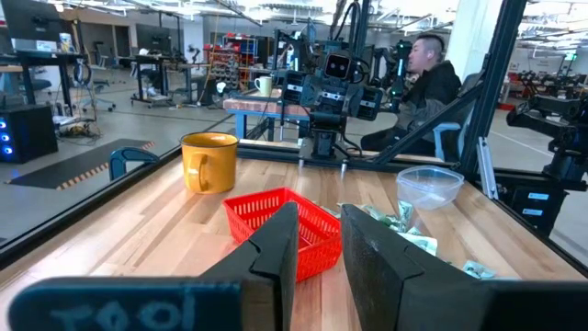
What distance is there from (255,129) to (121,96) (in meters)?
3.974

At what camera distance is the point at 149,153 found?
2.109 ft

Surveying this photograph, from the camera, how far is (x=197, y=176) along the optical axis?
530 millimetres

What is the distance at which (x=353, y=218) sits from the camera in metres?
0.095

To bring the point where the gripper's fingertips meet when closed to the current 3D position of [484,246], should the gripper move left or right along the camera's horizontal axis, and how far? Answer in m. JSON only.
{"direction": "right", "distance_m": 0.280}

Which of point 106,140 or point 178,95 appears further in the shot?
point 178,95

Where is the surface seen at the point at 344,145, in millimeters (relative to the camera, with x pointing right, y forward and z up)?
(131, 799, 61)

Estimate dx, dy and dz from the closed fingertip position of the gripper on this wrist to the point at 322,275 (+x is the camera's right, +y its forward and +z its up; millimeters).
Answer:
(23, 259, -113)

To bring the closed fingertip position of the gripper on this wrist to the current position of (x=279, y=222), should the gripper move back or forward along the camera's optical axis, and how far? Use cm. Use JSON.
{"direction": "back", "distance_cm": 1.9}

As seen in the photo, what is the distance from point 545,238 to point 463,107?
1.146ft

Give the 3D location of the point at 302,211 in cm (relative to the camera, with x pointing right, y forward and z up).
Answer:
(0.9, 43.1, -6.1)

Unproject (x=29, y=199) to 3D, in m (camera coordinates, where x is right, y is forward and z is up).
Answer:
(-1.821, 2.013, -0.209)

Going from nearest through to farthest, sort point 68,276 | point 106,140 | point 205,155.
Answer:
point 68,276, point 205,155, point 106,140

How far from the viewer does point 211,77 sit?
433.0 cm

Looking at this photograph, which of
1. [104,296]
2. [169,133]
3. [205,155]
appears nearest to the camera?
[104,296]

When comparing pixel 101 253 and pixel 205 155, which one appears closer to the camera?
pixel 101 253

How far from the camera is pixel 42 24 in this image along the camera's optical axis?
9.395 ft

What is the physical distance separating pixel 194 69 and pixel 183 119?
2.676 feet

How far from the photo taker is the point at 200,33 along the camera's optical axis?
4.233m

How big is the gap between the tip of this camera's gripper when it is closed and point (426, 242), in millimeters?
368

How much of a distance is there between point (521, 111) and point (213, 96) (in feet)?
14.095

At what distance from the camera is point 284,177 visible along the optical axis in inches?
26.21

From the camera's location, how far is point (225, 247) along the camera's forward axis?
407mm

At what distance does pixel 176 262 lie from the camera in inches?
14.61

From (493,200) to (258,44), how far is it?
3.971 m

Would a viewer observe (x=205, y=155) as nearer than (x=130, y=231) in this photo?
No

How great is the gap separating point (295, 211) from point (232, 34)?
14.635 ft
